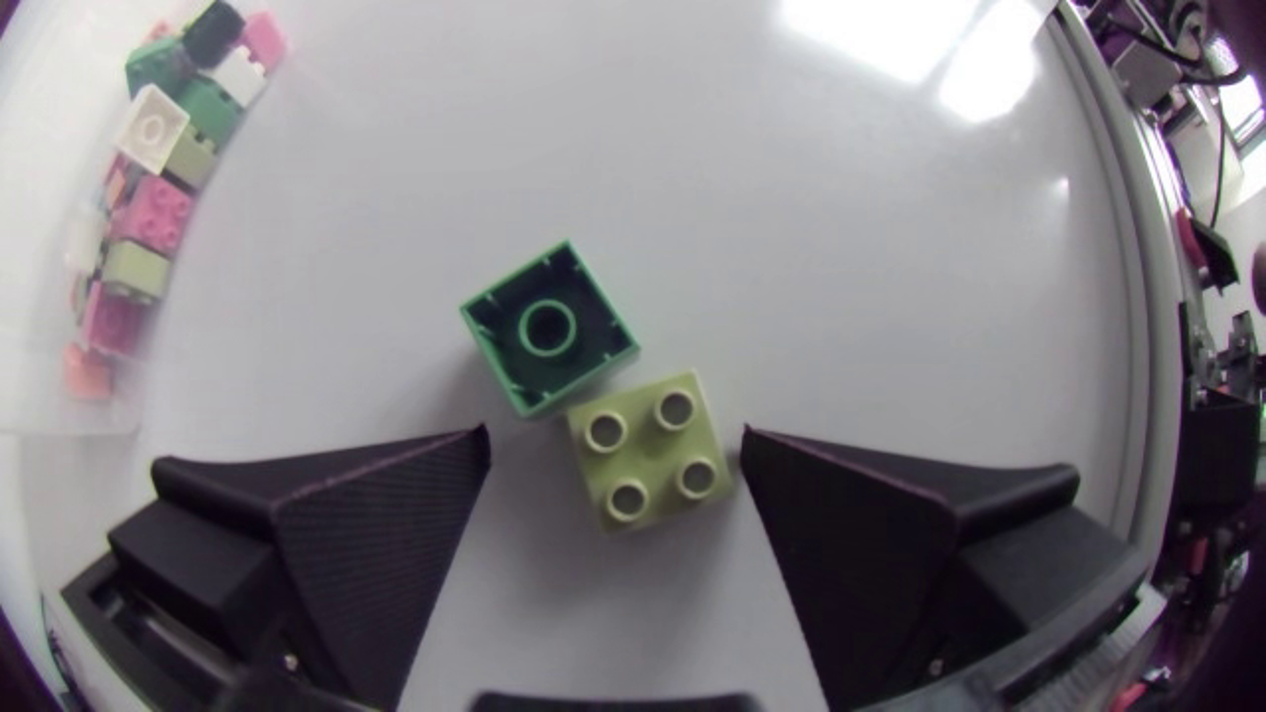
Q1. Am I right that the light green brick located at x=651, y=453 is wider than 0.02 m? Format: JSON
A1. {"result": true}

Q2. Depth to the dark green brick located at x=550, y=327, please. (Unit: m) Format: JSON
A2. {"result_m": 0.108}

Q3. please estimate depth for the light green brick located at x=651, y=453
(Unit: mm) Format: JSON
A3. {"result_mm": 96}

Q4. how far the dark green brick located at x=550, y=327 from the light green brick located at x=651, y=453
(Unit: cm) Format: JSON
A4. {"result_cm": 3.9}

